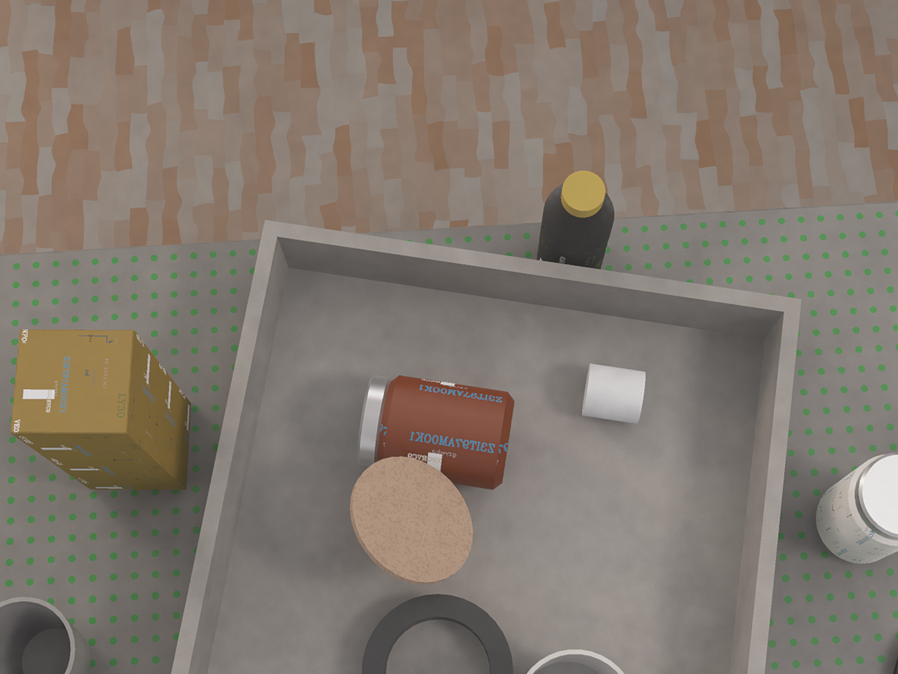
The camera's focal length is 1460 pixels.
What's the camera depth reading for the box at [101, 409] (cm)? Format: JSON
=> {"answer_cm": 91.7}
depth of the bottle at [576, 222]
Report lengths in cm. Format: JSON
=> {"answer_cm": 103.1}
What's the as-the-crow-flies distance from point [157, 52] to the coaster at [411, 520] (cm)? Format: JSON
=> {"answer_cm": 139.3}
